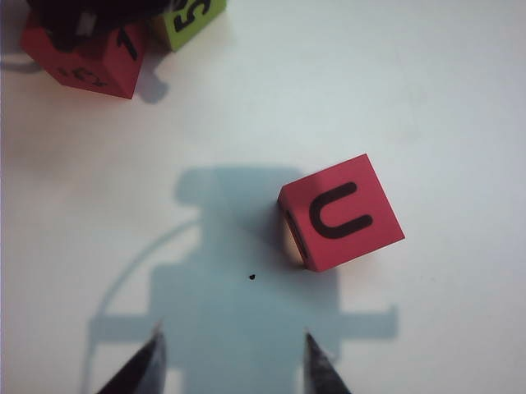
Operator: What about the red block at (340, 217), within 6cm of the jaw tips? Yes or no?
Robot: No
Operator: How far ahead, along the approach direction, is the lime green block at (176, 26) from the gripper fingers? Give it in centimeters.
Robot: Around 19.8cm forward.
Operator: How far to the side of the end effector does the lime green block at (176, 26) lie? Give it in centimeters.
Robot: 5.4cm to the left, approximately.
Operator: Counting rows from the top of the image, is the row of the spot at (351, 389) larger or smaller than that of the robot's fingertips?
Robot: The row number is larger for the spot at (351, 389).
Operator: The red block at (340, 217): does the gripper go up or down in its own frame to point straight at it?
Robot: You'd move down.
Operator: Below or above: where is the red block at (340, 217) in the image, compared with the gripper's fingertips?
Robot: The red block at (340, 217) appears above the gripper's fingertips in the image.
